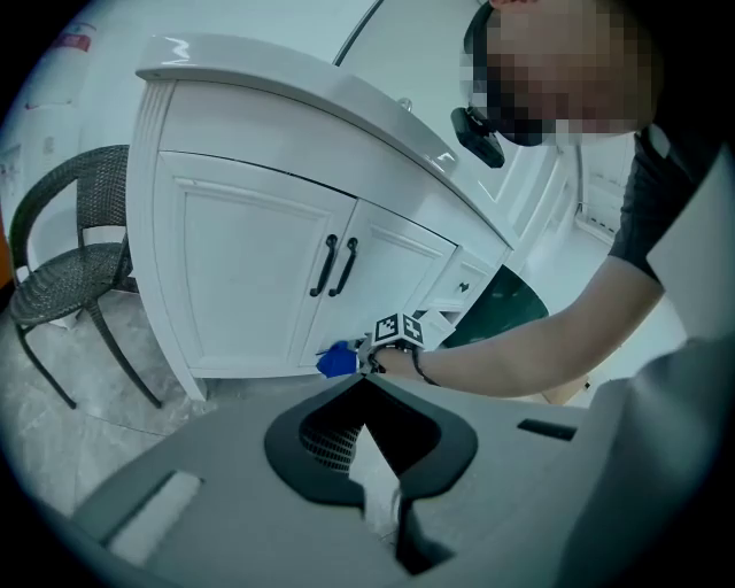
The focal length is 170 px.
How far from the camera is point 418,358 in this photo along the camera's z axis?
268 millimetres

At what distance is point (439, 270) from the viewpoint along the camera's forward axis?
0.447 metres

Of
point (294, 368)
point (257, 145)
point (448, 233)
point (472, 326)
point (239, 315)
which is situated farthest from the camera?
point (472, 326)

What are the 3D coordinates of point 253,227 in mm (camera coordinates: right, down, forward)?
(-164, -93, 220)

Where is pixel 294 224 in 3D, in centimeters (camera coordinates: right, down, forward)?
(-10.8, -10.2, 24.4)

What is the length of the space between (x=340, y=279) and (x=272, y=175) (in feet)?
0.674

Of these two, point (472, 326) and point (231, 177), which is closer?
point (231, 177)

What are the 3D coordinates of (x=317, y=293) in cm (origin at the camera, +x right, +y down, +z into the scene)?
(-9.3, 0.4, 32.8)

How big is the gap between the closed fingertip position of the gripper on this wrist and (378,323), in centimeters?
24.0

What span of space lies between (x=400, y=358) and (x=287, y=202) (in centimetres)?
30.6

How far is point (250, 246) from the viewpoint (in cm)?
23.3

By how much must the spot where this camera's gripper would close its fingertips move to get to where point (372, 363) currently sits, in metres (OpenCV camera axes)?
(0.006, 0.083, 0.202)

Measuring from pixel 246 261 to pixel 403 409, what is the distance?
0.289 metres

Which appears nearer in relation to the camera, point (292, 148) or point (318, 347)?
point (292, 148)

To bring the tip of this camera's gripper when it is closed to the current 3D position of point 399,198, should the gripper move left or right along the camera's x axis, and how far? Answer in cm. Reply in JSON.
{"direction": "right", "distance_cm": 5.2}

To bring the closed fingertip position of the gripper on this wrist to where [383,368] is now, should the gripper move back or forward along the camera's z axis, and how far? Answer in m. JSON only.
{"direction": "forward", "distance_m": 0.187}

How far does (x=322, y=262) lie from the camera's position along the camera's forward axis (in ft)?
0.988

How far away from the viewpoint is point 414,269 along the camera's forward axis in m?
0.406

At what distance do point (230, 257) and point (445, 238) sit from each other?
0.441 metres

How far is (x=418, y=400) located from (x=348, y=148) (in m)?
0.292

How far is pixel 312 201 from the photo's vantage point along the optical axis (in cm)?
23.4

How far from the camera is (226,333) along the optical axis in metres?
0.299

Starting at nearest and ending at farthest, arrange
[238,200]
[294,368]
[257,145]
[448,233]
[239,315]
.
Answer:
[257,145]
[238,200]
[239,315]
[448,233]
[294,368]

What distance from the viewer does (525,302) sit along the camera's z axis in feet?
2.218

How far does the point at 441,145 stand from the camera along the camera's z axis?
22.3 centimetres

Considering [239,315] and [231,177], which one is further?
[239,315]

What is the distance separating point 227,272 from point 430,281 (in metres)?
0.459
